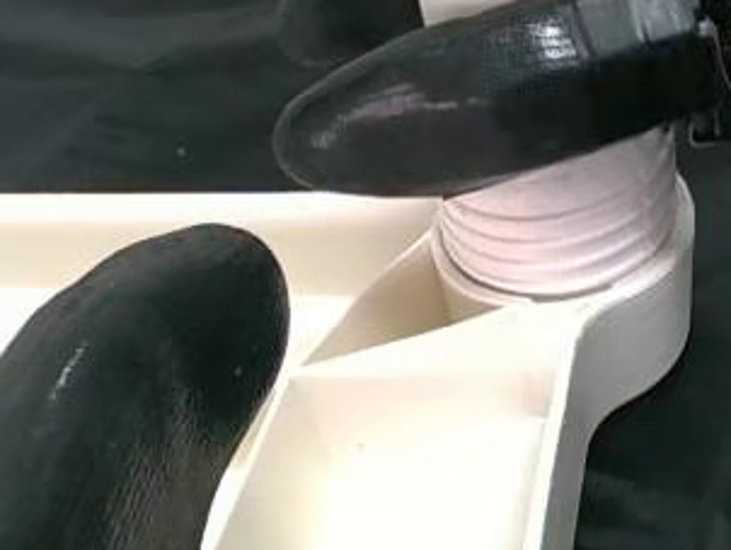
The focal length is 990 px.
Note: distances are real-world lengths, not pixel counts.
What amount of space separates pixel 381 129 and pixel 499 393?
0.058 m

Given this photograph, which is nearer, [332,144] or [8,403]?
[8,403]

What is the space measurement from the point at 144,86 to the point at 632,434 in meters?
0.220

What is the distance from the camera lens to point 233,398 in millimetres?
93

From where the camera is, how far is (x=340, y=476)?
194 mm

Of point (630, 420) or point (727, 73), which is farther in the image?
point (630, 420)

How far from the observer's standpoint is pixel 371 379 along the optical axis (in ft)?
0.613

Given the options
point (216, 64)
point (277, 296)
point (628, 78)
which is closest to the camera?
point (277, 296)

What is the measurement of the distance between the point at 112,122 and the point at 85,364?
0.281 metres

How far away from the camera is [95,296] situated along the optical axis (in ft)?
0.269

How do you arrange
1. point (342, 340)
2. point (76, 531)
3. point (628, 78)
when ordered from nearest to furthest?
point (76, 531)
point (628, 78)
point (342, 340)

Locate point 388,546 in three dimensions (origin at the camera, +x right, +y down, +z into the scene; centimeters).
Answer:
(0.5, 4.8, 18.1)

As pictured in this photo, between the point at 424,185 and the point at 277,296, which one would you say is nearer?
the point at 277,296

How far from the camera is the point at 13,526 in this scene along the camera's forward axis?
0.199ft

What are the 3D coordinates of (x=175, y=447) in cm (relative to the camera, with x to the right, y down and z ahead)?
(-1.4, 1.3, 7.9)

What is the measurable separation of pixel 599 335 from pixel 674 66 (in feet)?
0.192

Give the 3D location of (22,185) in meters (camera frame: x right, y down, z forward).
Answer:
(-0.107, -0.029, 0.326)

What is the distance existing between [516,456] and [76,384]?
0.409 feet

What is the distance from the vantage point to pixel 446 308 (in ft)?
0.681

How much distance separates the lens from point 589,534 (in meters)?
0.194

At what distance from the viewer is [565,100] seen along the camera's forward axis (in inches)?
5.64

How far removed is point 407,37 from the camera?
153mm

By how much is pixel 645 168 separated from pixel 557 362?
0.126 ft
